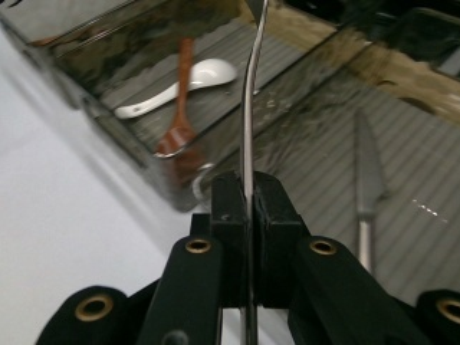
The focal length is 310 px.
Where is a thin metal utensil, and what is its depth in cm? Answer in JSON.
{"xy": [371, 189], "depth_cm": 25.0}
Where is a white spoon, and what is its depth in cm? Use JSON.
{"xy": [214, 72], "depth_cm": 32.7}
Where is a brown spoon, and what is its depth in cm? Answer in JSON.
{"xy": [184, 163], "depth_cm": 20.6}
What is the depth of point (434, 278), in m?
0.211
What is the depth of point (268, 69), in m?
0.348
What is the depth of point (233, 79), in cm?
33.6
